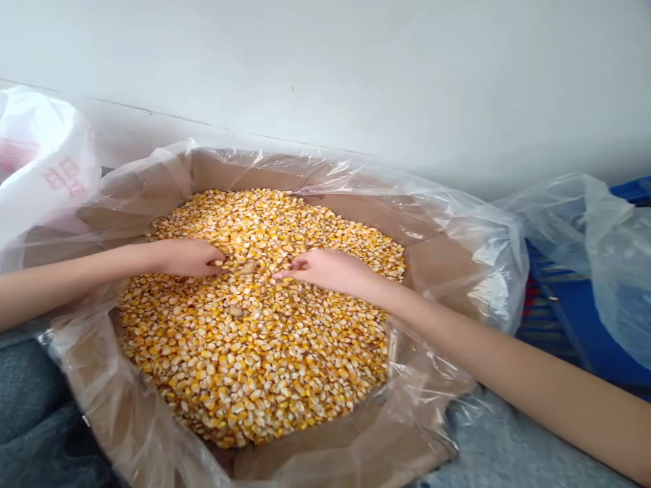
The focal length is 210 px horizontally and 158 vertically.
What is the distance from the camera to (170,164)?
0.222 metres

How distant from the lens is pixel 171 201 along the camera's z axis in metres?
0.277

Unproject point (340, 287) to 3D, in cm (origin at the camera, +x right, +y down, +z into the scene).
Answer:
(1.3, 6.2, 25.5)

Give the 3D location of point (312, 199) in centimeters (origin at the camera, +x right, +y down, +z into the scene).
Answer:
(-2.6, -10.9, 41.5)

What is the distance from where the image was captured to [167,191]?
0.252m

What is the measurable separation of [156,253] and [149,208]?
13.5 centimetres

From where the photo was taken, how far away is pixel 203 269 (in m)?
0.224

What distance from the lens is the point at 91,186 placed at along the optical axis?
159mm

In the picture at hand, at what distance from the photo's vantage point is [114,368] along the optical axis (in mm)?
124

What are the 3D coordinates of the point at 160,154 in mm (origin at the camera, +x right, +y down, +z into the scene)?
(-187, -145, 202)

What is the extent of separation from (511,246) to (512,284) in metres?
0.054

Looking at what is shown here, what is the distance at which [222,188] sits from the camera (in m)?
0.334

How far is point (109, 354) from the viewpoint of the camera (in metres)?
0.126

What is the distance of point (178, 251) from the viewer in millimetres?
196

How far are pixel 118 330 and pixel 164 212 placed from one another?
9.14 inches
